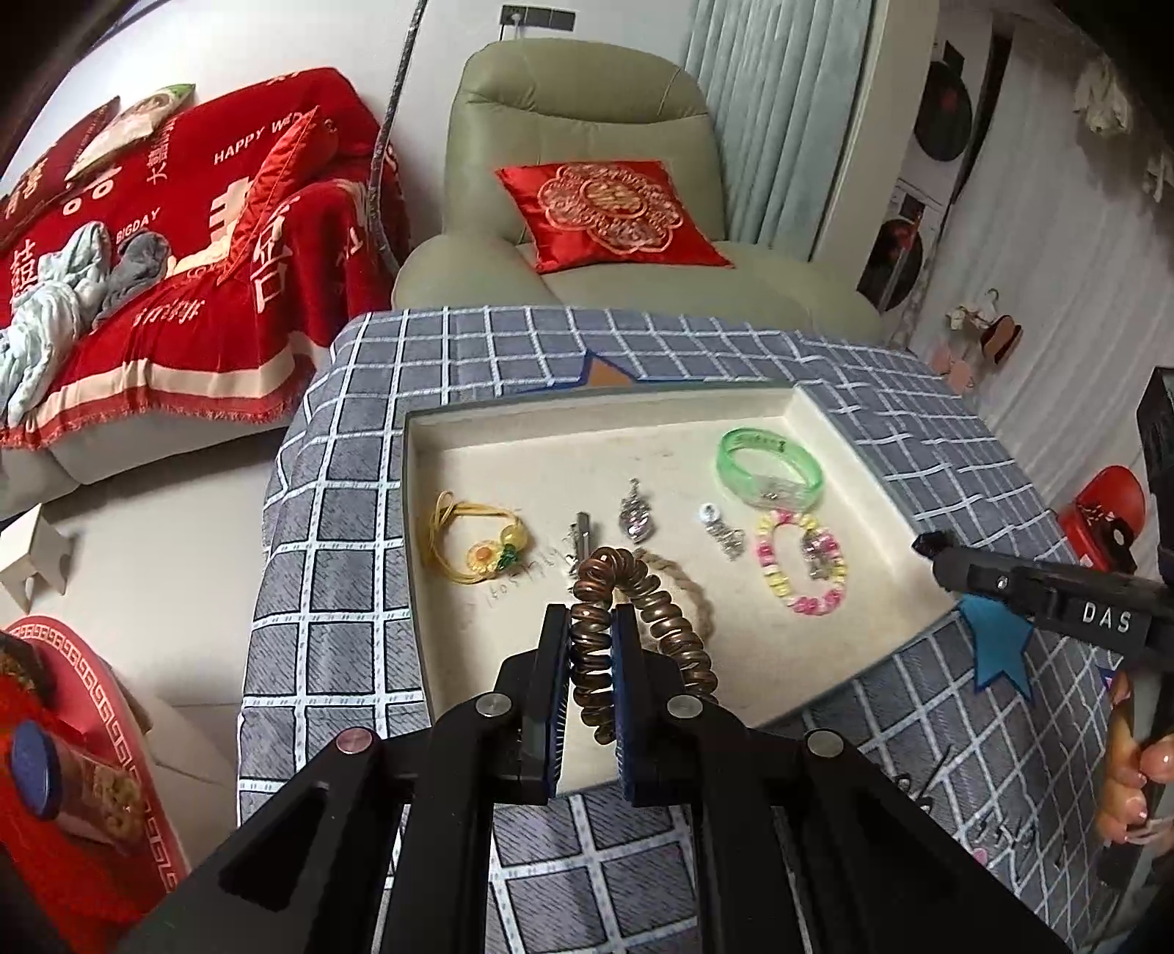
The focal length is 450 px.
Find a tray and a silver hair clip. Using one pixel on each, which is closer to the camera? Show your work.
Tray: at (548, 455), depth ≈ 27.8 cm
Silver hair clip: at (731, 541), depth ≈ 24.6 cm
Comparison: 24.6 < 27.8
Closer: silver hair clip
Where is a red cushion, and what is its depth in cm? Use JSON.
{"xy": [588, 213], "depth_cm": 76.5}
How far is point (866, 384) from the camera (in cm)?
42.0
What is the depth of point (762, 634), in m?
0.213
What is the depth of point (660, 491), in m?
0.269
